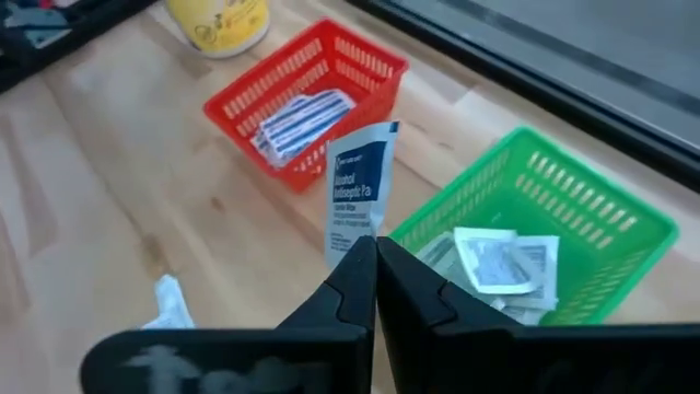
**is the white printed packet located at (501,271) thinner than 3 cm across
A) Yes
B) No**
B

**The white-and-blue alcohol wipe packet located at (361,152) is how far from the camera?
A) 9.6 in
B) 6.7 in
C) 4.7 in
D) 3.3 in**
C

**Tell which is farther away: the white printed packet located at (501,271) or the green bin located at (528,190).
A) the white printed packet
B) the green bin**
B

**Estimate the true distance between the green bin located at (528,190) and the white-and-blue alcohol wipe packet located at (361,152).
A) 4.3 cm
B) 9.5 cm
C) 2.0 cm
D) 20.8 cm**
D

